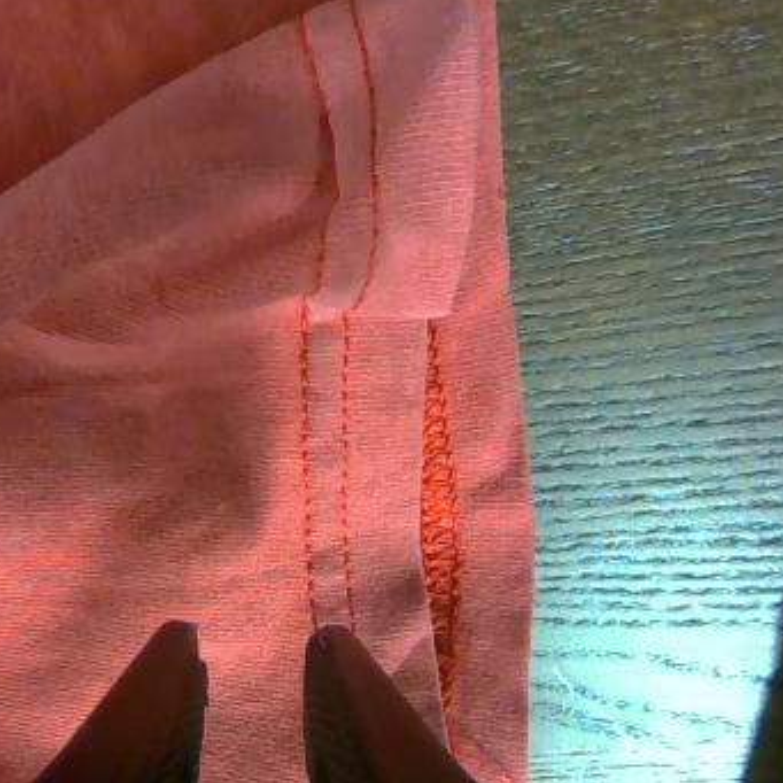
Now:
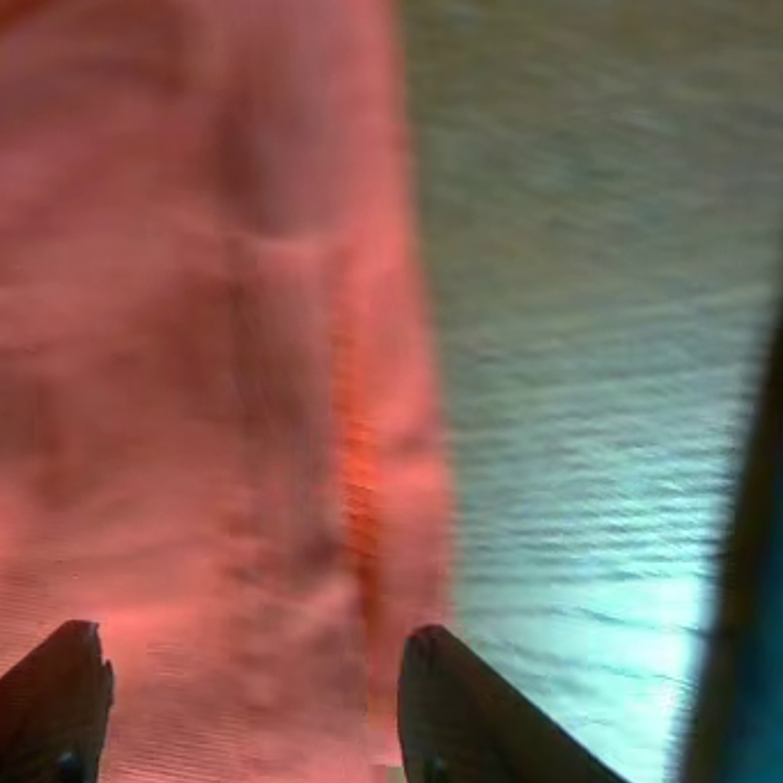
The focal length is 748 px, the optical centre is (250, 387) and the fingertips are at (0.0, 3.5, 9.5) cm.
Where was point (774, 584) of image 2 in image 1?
out of view
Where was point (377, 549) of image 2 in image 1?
[457, 590]
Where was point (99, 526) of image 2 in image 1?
[182, 559]
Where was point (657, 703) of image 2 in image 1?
[722, 749]
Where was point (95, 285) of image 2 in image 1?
[199, 319]
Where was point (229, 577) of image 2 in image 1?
[307, 612]
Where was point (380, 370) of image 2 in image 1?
[472, 414]
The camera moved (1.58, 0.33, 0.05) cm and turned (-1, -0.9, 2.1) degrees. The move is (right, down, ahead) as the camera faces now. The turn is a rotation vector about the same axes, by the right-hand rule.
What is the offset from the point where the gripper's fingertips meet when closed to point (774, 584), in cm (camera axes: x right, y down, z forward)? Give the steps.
In image 1: out of view, so can't triangulate
Depth ~ 11.3 cm
Right of the camera = (x - centre x) * depth / focal length = (774 - 250) * 11.3 / 748 = 7.9 cm
Down from the camera = (y - centre y) * depth / focal length = (584 - 387) * 11.3 / 748 = 3.0 cm
From the fingertips = (right, down, depth) - fingertips = (7.9, 3.0, 11.3) - (0.0, 3.5, 9.5) = (7.9, -0.5, 1.8) cm
Would closing now pinch that exact spot? no
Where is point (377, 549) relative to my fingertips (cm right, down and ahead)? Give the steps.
In image 1: (457, 590)
Lens distortion: small
Without the rotation = (457, 590) rotated by (1, 0.9, -2.1) degrees = (476, 569)
Parallax in x = 476 - 377 = 99 px
Pixels from centre = 476 - 250 = 226 px
Depth = (focal length * move right - pixels from centre * move ahead) / parallax = (748 * 1.58 - 226 * 0.05) / 99 = (1181.84 - 11.3) / 99 = 1170.54 / 99 = 11.8 cm
Right of the camera = (x - centre x) * depth / focal length = (377 - 250) * 11.8 / 748 = 2.0 cm
Down from the camera = (y - centre y) * depth / focal length = (549 - 387) * 11.8 / 748 = 2.6 cm
From the fingertips = (right, down, depth) - fingertips = (2.0, 2.6, 11.8) - (0.0, 3.5, 9.5) = (2.0, -0.9, 2.3) cm
Would closing now pinch that exact spot? no
